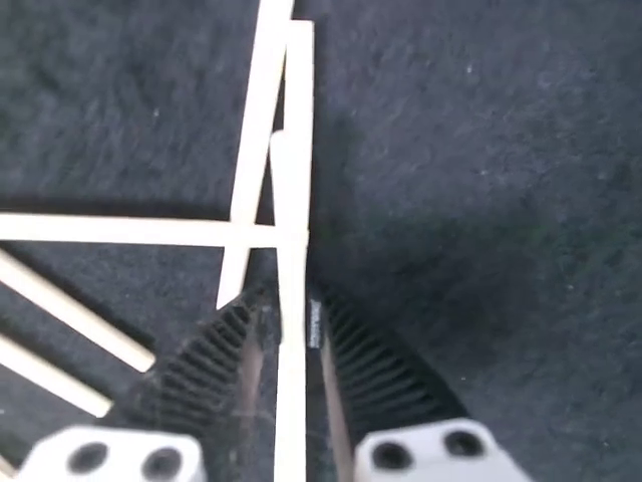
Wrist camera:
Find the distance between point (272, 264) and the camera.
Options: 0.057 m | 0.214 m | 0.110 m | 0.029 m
0.110 m
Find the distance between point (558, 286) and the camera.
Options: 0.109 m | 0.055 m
0.109 m
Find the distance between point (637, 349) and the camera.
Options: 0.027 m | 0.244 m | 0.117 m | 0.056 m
0.117 m
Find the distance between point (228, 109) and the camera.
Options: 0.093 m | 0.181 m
0.093 m
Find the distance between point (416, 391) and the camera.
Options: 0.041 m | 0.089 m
0.089 m
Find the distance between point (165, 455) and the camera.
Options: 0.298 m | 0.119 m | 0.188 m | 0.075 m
0.075 m
